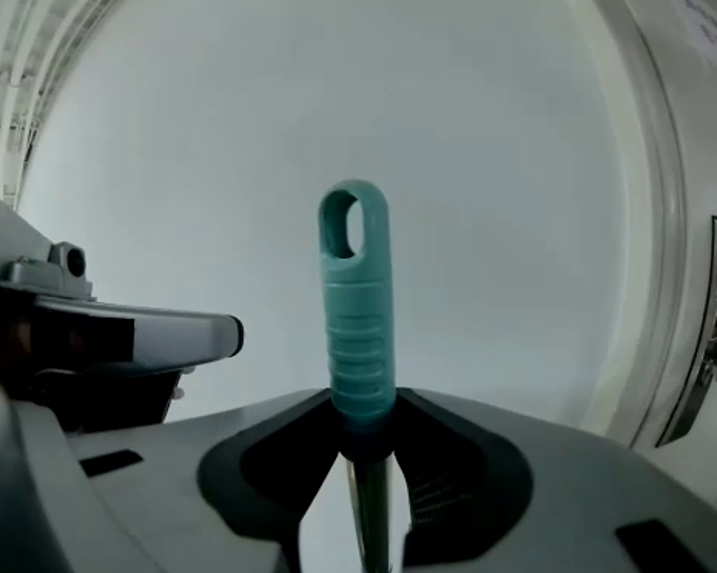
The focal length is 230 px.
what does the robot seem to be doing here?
it seems to be gripping a long-handled tool by the end of its handle.
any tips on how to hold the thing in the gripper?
grip firmly around the ridged part
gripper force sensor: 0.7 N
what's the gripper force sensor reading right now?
the gripper force sensor reads 0.7 N.
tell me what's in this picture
a gripper with black fingers holds a teal ridged handle with a hole in its end and a metal shaft, in front of a plain white wall.
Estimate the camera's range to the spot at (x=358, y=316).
0.078 m
